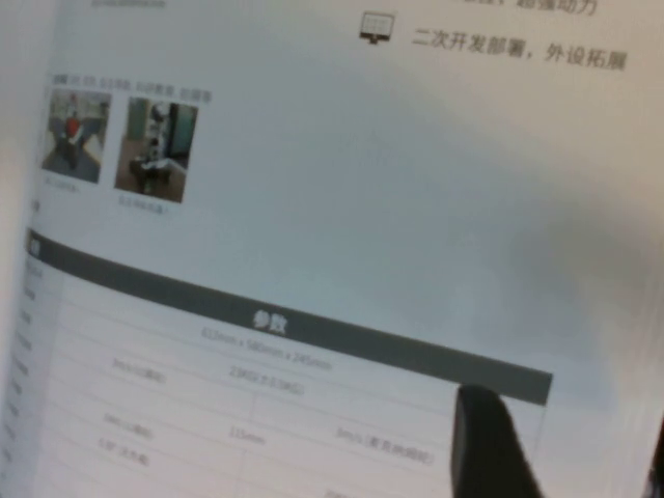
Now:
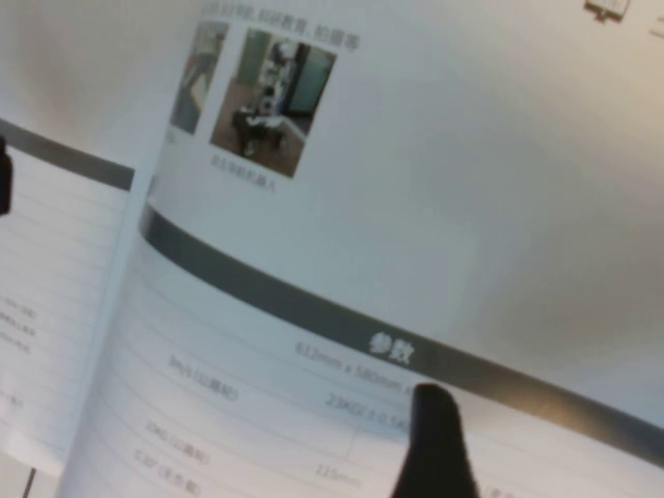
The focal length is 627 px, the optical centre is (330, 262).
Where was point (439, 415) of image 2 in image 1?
on the gripper
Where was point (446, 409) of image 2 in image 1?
on the gripper
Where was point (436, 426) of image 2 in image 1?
on the gripper
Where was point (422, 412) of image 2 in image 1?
on the gripper
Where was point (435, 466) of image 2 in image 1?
on the gripper
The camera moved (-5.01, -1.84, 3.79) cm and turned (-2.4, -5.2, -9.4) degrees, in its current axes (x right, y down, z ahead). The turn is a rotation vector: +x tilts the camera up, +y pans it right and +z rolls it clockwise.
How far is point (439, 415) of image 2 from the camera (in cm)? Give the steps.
Same point in image 1: it moves with the camera, so can't triangulate
Depth by eye ~ 10.2 cm
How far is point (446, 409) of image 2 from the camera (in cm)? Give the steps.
Same point in image 1: it moves with the camera, so can't triangulate
Depth by eye ~ 10.4 cm
